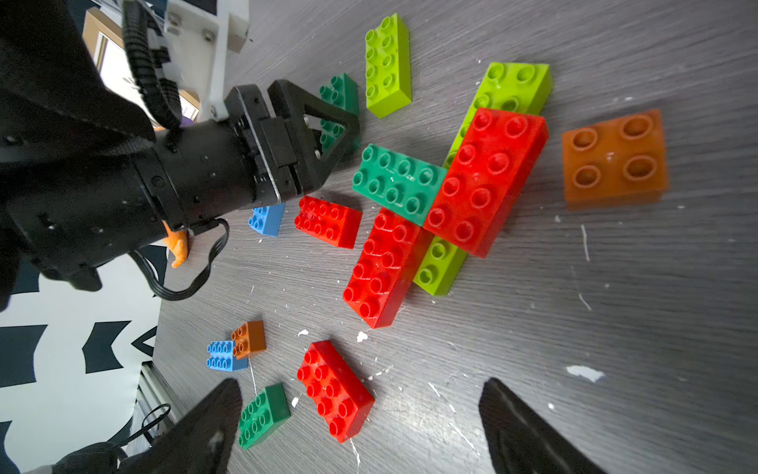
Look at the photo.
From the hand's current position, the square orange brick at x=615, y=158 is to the right.
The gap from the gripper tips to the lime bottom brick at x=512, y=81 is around 6.3 in.
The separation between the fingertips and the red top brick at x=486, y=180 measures 4.1 in.
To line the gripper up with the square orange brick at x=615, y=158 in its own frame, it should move 4.1 in right and 2.6 in up.
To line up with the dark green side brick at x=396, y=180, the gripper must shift right.
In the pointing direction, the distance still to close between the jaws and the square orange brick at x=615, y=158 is 2.0 in.
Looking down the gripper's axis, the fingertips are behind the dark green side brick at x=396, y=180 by 4.0 in.
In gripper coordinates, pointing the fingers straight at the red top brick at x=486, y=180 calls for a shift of 2.3 in right and 2.1 in up.
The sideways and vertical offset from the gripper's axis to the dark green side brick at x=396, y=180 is 0.7 in right and 1.7 in up.
